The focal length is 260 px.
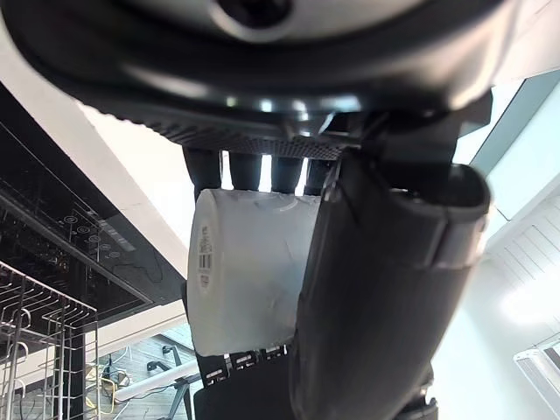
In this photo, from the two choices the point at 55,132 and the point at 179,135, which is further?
the point at 55,132

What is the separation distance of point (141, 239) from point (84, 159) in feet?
0.69

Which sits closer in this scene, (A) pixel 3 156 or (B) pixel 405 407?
(B) pixel 405 407

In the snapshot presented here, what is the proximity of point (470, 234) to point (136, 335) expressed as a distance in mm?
907

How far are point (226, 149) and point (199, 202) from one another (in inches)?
1.16

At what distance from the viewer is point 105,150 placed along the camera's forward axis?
25.8 centimetres

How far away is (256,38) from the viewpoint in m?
0.04

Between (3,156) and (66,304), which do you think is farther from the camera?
(66,304)

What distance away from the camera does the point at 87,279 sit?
48.0 centimetres

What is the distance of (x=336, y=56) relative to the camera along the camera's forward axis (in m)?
0.04

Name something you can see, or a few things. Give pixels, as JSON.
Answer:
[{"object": "cup", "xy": [245, 262]}]

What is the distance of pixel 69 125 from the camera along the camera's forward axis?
228 millimetres

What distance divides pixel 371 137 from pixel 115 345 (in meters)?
0.95

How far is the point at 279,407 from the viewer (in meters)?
0.15

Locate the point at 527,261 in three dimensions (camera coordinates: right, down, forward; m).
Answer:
(1.560, 0.272, 1.750)

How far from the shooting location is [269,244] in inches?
3.90

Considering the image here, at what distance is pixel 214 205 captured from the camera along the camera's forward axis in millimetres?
100

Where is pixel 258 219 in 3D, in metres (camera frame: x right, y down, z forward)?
(-0.013, 0.000, 0.101)
